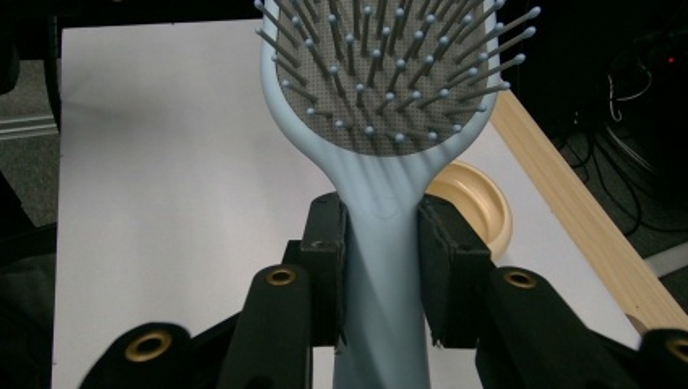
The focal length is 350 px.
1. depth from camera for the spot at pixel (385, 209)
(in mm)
about 86 mm
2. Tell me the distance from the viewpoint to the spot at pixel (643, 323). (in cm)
about 37.9 cm
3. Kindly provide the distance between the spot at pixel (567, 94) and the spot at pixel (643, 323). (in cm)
about 114.0 cm
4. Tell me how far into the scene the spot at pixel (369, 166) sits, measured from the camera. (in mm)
about 87 mm
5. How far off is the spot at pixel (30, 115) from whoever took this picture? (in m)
about 1.147 m
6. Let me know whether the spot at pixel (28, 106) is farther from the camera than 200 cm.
nope
